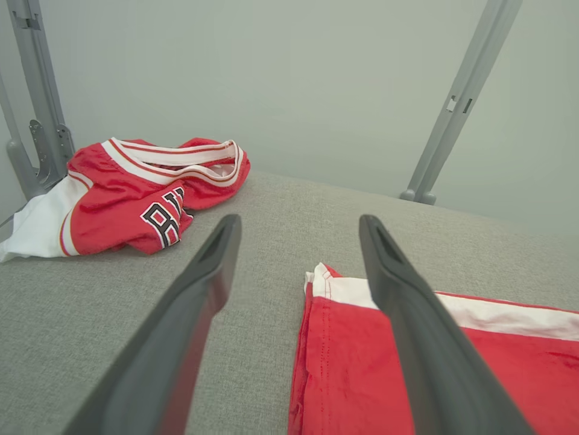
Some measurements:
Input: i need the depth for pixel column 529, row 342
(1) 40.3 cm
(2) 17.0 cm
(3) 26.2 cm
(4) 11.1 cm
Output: (3) 26.2 cm
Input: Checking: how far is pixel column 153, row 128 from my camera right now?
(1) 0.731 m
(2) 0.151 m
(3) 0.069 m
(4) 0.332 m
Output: (1) 0.731 m
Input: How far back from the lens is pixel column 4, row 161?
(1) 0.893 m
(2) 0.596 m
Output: (2) 0.596 m
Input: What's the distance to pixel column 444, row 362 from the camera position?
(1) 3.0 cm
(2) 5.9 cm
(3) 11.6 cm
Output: (2) 5.9 cm
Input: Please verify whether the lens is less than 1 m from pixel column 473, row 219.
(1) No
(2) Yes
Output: (2) Yes
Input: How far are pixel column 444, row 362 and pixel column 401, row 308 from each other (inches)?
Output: 0.6 in
